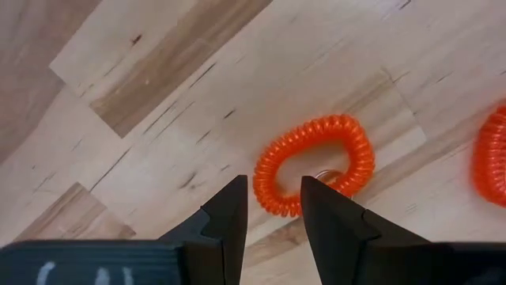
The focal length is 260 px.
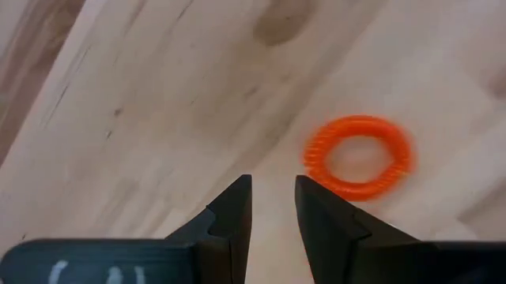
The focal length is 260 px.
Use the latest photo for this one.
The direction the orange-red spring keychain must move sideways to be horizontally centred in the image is left.
